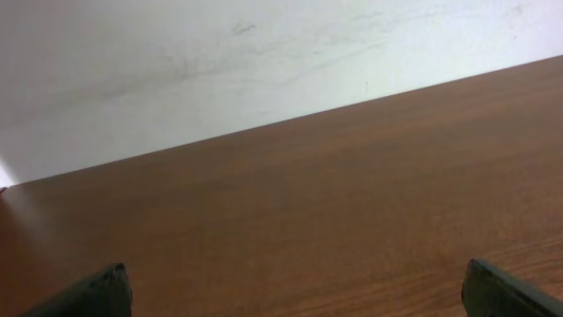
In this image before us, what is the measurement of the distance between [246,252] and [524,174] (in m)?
0.31

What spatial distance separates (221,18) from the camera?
0.55 m

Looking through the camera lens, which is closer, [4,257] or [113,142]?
[4,257]

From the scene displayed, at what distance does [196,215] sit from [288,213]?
125 mm

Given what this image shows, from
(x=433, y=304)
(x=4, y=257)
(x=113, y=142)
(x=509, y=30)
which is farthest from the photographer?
(x=113, y=142)

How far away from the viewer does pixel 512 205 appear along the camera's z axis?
0.32 meters

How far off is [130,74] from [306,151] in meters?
0.33

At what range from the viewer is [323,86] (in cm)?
60.7

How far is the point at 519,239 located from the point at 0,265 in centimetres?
59.9

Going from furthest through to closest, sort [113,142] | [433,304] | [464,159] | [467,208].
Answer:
[113,142]
[464,159]
[467,208]
[433,304]

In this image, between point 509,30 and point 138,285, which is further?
point 509,30

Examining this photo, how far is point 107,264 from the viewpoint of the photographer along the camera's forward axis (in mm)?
405

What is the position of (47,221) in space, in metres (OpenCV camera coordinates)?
(-0.353, 0.095, 0.533)

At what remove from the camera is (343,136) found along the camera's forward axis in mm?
525

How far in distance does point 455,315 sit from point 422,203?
13.2 centimetres

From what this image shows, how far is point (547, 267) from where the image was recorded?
257 millimetres

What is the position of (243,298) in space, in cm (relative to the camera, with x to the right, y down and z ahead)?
(-3.4, 12.7, 31.2)

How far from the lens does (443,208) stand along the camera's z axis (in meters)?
0.34

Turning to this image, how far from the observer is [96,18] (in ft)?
1.80

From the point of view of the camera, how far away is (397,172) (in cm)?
41.4

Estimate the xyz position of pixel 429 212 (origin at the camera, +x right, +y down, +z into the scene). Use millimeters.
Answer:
(151, 56, 342)

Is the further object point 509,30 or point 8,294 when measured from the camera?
point 509,30

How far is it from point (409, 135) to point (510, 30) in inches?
11.66
